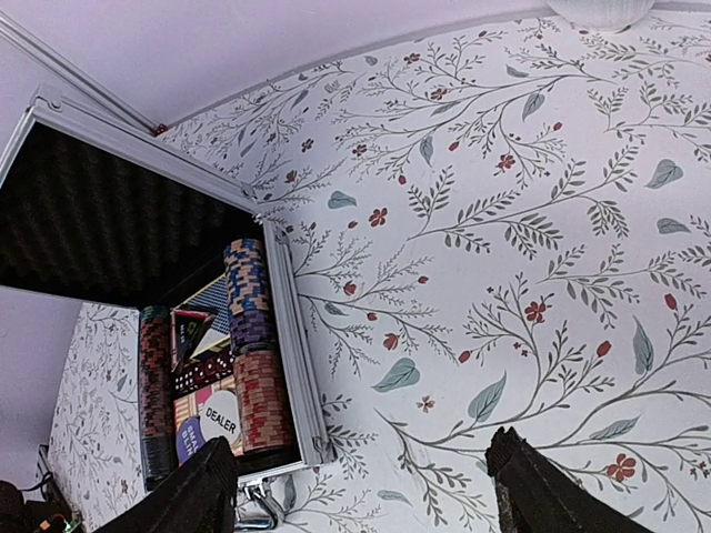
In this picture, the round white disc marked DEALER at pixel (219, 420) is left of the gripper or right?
My answer: left.

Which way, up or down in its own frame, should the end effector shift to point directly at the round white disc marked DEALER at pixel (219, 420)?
It's down in the gripper's frame.

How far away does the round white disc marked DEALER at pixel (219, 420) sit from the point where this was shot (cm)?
26.1 cm, roughly.

